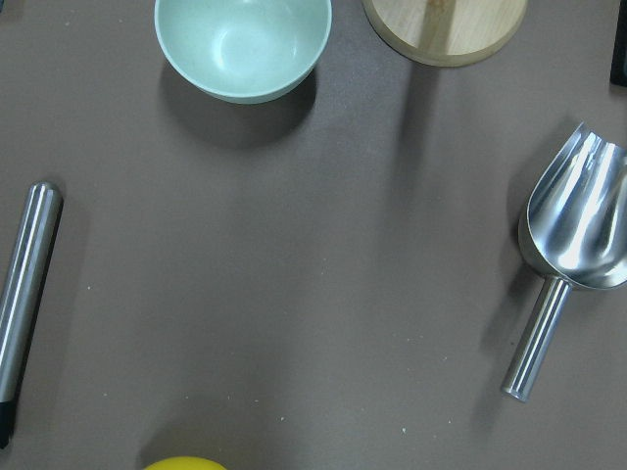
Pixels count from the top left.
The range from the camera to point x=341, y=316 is 14.6 inches.
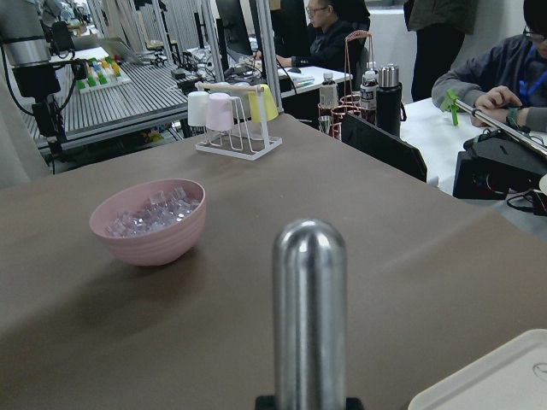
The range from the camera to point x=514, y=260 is 22.7 inches.
